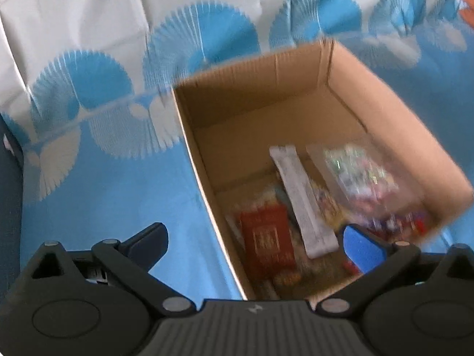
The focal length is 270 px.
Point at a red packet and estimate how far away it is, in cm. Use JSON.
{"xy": [269, 253], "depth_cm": 31.2}
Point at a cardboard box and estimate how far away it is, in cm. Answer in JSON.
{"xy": [310, 94], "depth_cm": 49.7}
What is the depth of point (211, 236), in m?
0.39
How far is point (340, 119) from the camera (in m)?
0.45
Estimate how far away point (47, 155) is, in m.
0.49
